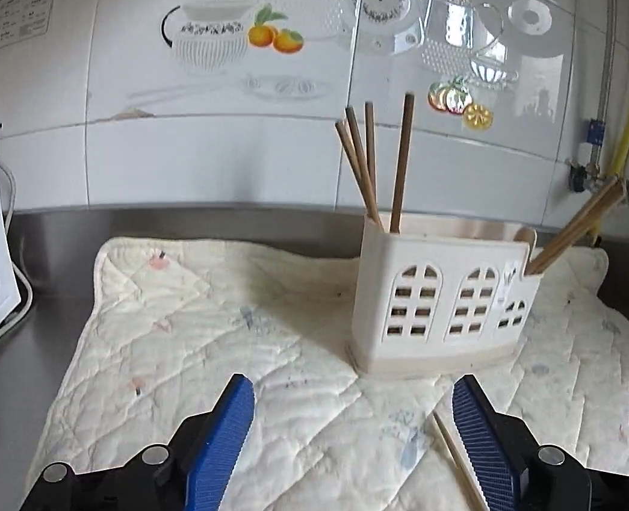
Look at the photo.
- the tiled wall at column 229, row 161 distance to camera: 43 centimetres
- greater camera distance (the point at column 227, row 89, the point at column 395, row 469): the point at column 227, row 89
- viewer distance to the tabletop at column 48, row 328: 37 centimetres
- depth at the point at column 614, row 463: 21 centimetres
